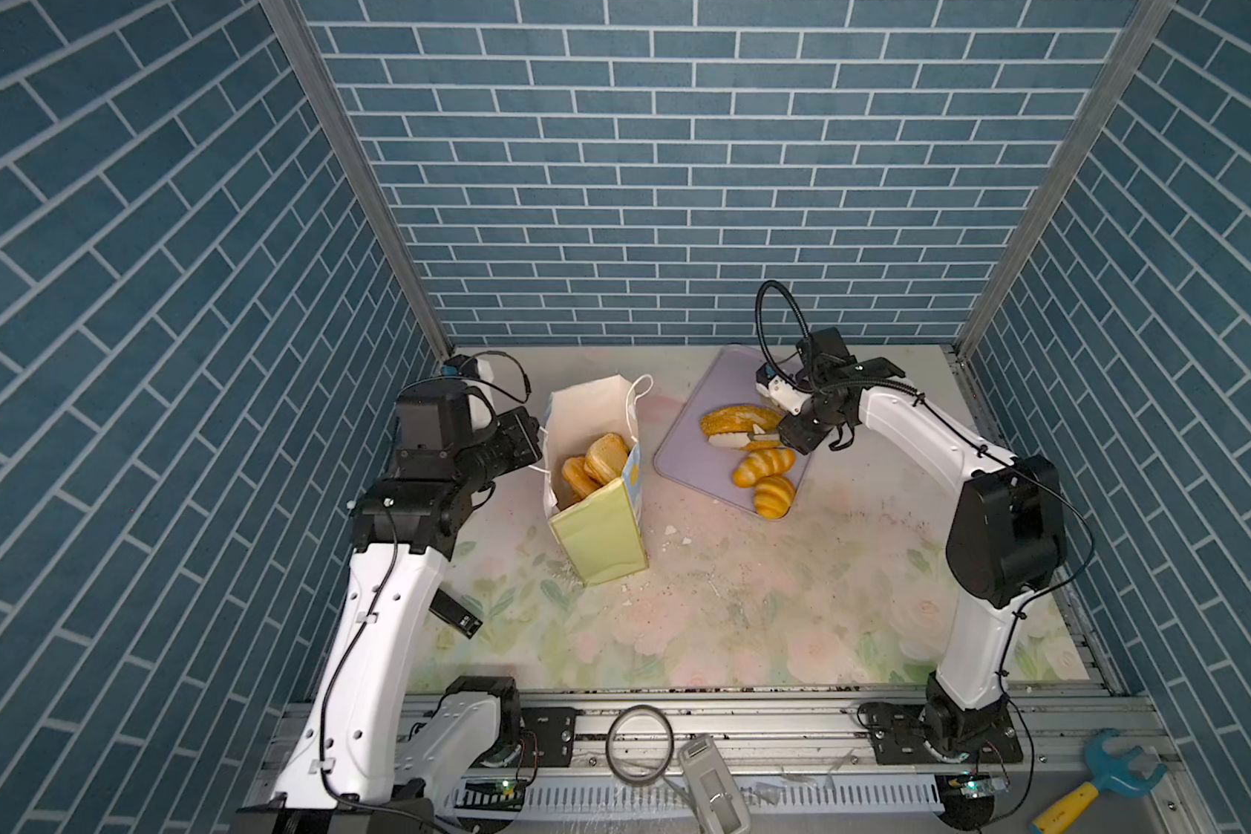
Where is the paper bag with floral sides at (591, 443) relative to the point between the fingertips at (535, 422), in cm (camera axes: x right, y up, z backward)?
5.6, -3.9, -11.3
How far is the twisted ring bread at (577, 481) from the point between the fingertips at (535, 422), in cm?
14.0
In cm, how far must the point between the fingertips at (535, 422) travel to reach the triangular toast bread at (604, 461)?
13.4
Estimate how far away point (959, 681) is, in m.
0.633
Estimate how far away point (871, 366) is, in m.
0.691
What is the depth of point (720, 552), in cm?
93.4
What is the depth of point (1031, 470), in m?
0.518
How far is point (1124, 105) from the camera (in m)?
0.841
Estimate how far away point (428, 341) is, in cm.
124.4
